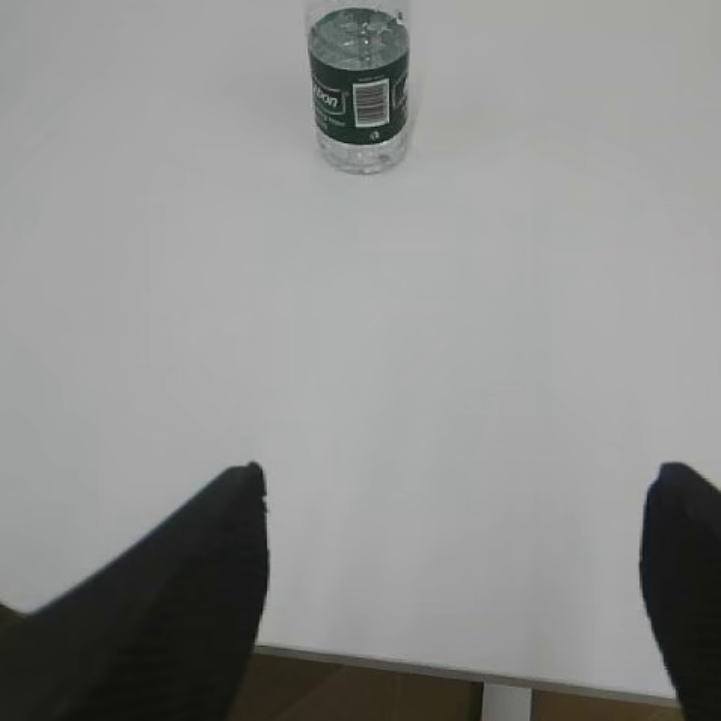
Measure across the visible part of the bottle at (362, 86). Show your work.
Physical size ≈ 5.5 cm
Edges: (312, 86), (406, 86)
Size in the image = 406 - 312 = 94 px
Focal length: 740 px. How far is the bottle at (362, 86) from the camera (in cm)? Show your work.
Distance = focal length * physical size / size in the image = 740 * 5.5 / 94 = 43.3 cm
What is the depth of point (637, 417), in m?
0.38
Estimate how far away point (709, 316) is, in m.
0.43
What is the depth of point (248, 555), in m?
0.10
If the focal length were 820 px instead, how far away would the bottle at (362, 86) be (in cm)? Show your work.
Distance = focal length * physical size / size in the image = 820 * 5.5 / 94 = 48.0 cm
